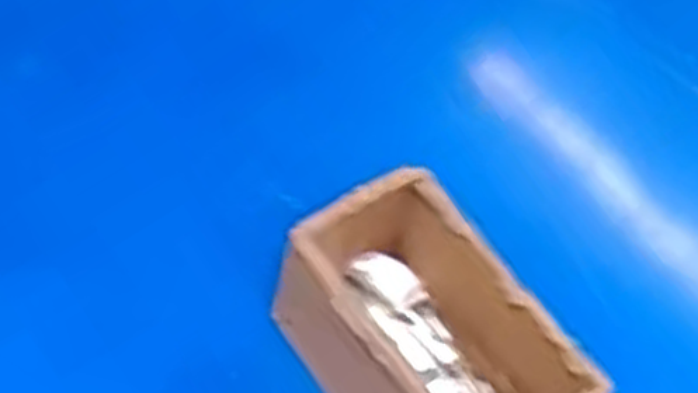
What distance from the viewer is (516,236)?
2.625 m

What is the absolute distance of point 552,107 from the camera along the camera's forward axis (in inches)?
100.96

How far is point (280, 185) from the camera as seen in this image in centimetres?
249.4

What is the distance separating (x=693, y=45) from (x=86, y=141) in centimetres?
132.6

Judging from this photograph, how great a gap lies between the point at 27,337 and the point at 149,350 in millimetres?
267

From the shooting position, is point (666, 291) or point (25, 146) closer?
point (25, 146)

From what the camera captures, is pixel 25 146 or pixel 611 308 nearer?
pixel 25 146

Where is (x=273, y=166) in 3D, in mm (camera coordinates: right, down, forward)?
(-172, -67, 2511)

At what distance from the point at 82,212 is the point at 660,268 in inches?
51.54

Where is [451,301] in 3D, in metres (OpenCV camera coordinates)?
(0.146, 0.150, 1.594)

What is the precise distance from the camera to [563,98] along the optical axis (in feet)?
8.505

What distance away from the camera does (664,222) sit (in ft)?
8.441

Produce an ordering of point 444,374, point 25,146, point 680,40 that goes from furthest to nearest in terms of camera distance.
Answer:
point 680,40, point 25,146, point 444,374

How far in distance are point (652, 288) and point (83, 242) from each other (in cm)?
129.1

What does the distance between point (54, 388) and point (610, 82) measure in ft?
4.630

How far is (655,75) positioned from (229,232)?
3.314 ft

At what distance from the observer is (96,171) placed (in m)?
2.337

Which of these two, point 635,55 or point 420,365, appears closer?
point 420,365

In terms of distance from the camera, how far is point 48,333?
226.9 cm

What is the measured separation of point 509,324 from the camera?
1.550m

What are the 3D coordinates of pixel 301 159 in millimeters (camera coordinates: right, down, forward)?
(-109, -84, 2530)

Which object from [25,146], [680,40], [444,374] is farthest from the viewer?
[680,40]

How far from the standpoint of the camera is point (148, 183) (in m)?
2.401
